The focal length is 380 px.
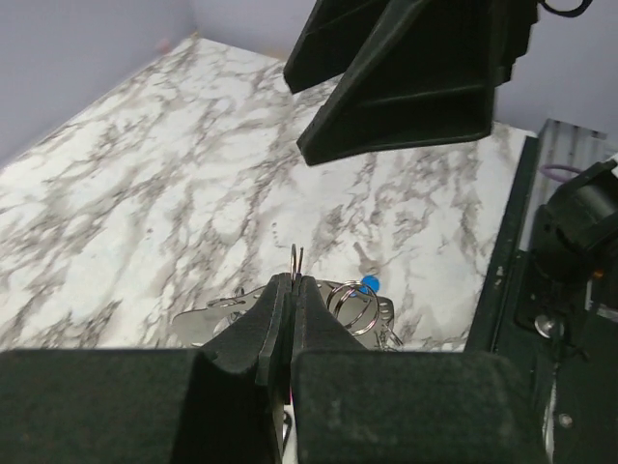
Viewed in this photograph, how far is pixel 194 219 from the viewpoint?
1.704ft

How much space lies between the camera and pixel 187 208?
53.3 centimetres

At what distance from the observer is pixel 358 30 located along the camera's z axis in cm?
20.1

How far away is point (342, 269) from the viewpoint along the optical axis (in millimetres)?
475

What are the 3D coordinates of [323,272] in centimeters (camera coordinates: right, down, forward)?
(1.5, 4.4, 47.2)

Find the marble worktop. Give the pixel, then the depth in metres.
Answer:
[145, 164], 0.585 metres

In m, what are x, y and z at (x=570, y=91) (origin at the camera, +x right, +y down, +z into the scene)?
(0.411, -0.231, 0.596)

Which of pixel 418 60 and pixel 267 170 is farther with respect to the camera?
pixel 267 170

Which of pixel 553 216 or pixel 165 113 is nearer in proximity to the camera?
pixel 553 216

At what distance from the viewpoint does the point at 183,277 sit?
0.466m

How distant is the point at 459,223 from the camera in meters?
0.518

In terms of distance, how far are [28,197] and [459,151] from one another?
0.657m

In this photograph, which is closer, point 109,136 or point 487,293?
point 487,293

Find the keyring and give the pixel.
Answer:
[294, 257]

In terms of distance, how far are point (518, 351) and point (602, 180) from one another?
196mm

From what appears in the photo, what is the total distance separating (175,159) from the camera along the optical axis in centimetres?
59.3

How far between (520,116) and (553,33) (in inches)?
5.46

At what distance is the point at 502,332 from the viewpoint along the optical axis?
42.8 centimetres

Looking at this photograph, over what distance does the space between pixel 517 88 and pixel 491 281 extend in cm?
36.6
